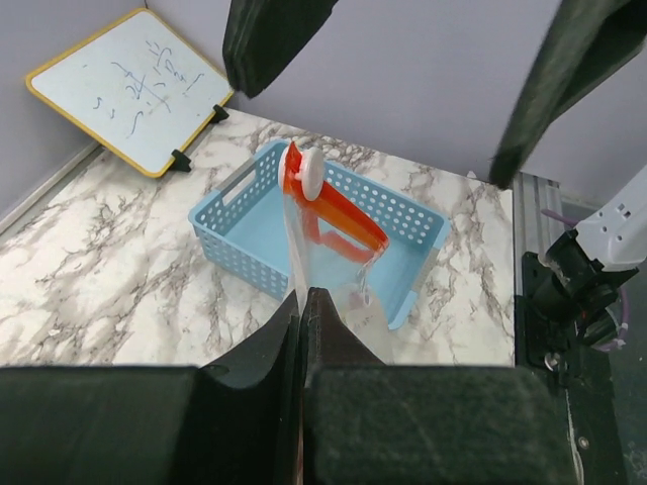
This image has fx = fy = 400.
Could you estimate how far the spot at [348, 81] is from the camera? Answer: Its depth is about 72.3 cm.
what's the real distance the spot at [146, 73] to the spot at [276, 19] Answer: About 67.9 cm.
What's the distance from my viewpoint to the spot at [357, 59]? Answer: That's 68.9 cm.
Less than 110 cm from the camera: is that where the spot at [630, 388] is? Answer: yes
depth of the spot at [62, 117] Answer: Approximately 61.1 cm.
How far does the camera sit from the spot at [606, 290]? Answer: Roughly 46.4 cm.
